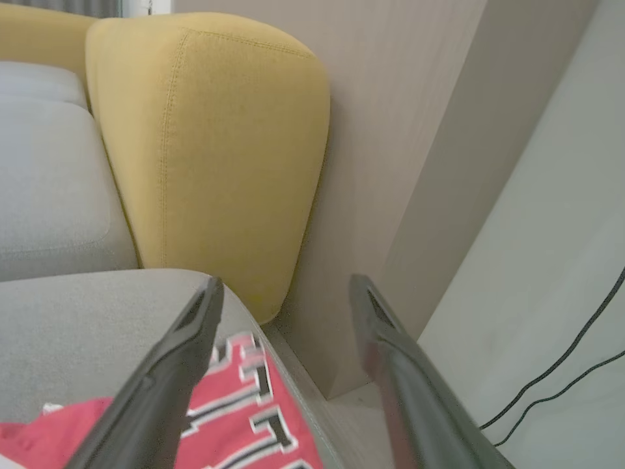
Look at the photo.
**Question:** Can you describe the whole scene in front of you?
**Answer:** I'm looking over a sofa with grey seats and a rounded yellow arm or cushion, with a red patterned cloth lying near the front. Beside it are beige panels and a pale wall with dark cables hanging in front of it. My two gripper fingers reach in from the bottom of the view, and nothing appears to be held between them.

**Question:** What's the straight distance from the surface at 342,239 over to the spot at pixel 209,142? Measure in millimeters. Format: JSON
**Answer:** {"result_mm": 281}

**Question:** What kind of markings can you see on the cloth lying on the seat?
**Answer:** It has dark block-shaped markings with white outlines, on a red background.

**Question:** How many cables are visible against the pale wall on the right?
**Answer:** I can see two dark cables there.

